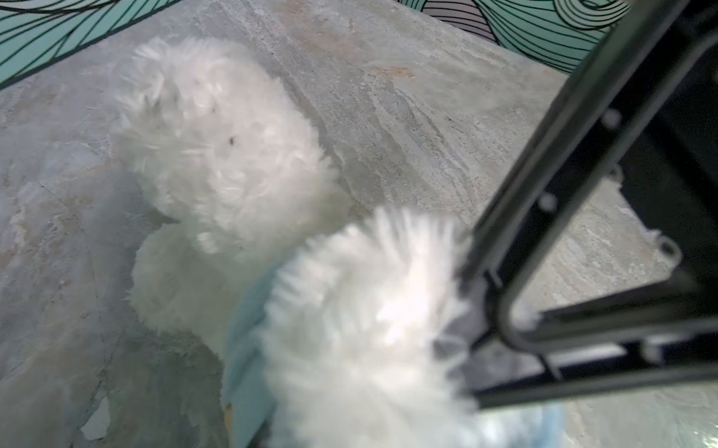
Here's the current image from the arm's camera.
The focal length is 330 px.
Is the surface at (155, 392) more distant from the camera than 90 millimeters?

Yes.

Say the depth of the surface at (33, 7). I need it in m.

0.362 meters.

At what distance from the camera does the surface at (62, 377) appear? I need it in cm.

22.0 centimeters.

